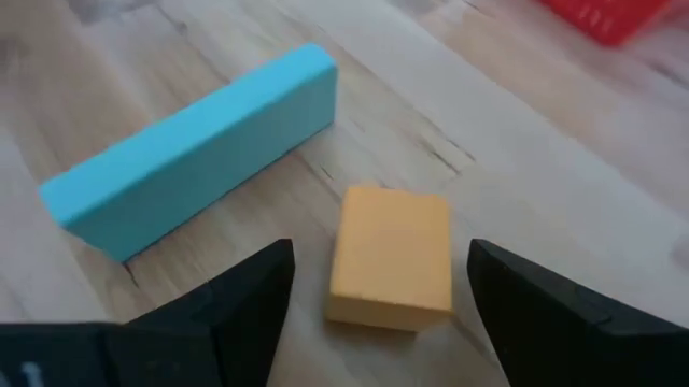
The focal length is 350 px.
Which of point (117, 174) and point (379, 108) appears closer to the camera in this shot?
point (117, 174)

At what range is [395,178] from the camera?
0.409ft

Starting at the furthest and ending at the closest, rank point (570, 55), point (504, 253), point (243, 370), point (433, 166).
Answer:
point (570, 55) > point (433, 166) > point (504, 253) > point (243, 370)

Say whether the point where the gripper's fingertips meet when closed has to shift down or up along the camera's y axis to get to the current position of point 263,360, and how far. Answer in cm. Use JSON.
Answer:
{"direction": "down", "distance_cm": 2.0}

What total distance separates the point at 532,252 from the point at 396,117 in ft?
0.228

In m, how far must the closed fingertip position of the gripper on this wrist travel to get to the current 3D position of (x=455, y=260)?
0.023

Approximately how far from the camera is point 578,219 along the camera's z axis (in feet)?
0.400

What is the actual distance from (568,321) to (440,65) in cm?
12.5

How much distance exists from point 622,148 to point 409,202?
0.368 ft

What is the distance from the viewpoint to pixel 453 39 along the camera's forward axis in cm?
16.8

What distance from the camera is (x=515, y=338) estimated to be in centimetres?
8.2

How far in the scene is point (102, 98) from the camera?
0.134 meters

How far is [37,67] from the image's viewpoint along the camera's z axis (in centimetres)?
13.9

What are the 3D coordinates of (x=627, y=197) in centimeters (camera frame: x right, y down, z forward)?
(10.3, 0.0, 12.8)

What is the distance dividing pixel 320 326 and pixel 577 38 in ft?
0.621

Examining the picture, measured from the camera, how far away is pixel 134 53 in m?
0.147

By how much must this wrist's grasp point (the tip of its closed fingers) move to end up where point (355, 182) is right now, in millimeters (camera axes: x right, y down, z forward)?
(-9, -23, 13)

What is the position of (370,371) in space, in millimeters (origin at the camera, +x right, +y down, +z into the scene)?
(6, 47, 93)

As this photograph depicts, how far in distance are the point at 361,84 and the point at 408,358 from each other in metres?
0.106

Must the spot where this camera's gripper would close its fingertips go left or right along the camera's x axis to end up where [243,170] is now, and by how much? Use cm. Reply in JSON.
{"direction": "left", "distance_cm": 4.5}

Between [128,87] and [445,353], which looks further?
[128,87]

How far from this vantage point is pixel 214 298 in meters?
0.068

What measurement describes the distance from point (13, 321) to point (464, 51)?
191 millimetres

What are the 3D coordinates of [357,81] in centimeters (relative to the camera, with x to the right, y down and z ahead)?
(0.3, -4.9, 14.8)

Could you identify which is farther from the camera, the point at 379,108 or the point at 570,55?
the point at 570,55

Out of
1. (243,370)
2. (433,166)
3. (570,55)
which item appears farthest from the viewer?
(570,55)

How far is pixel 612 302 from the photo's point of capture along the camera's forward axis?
0.067 meters
